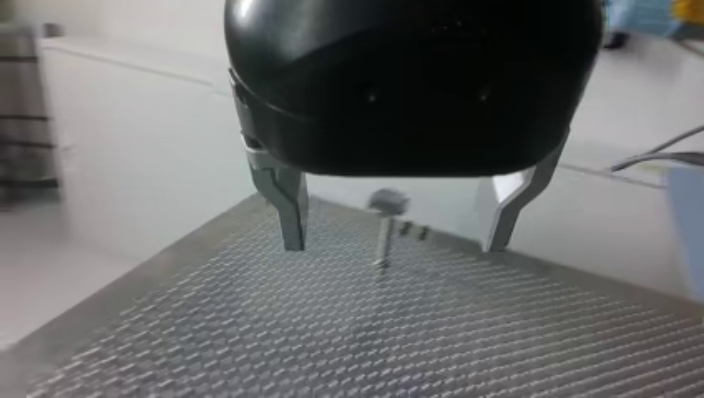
Input: Is point (163, 179) at a shallower depth than point (588, 236)?
a. Yes
b. No
Output: b
Input: Is point (636, 131) at a shallower depth than point (281, 368)?
a. Yes
b. No
Output: b
Input: Is point (170, 77) at a shallower depth than point (600, 340)?
a. Yes
b. No
Output: b
Input: Does point (636, 247) fall at a range of less than 180 centimeters from the camera?
a. Yes
b. No
Output: a
Input: Based on this photo, what's the distance between point (636, 131) and point (170, 77)?
a. 59.4 centimeters
b. 120.1 centimeters
Output: b
Input: how far away is point (636, 247) from point (588, 236)
a. 5.4 centimeters
b. 10.1 centimeters
c. 1.6 centimeters
d. 2.9 centimeters
Output: b
